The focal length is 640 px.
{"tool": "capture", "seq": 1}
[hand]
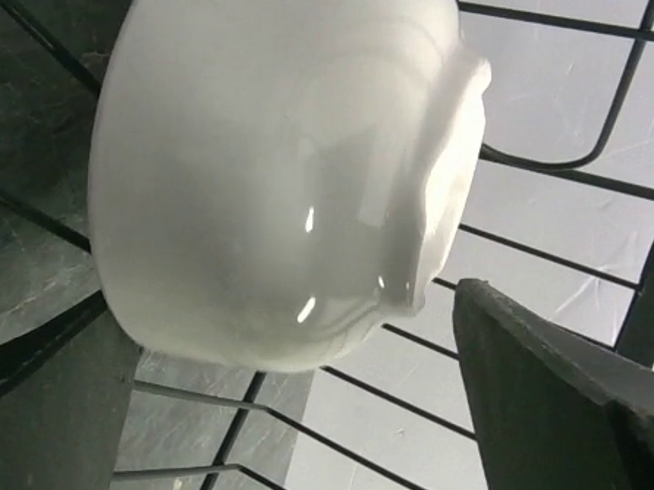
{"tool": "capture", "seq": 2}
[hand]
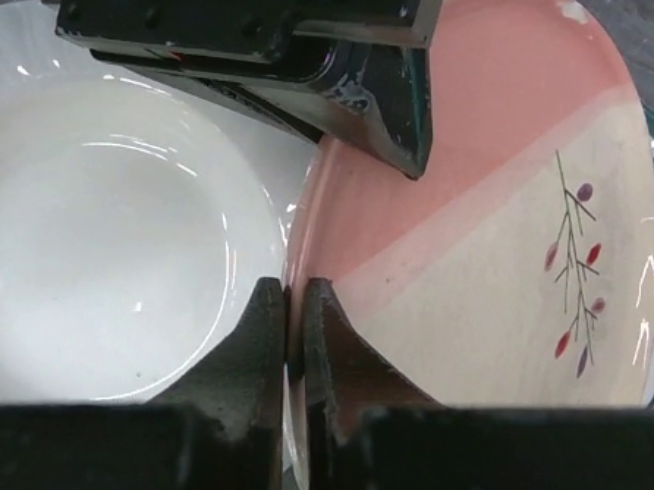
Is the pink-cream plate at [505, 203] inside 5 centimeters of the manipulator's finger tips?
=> No
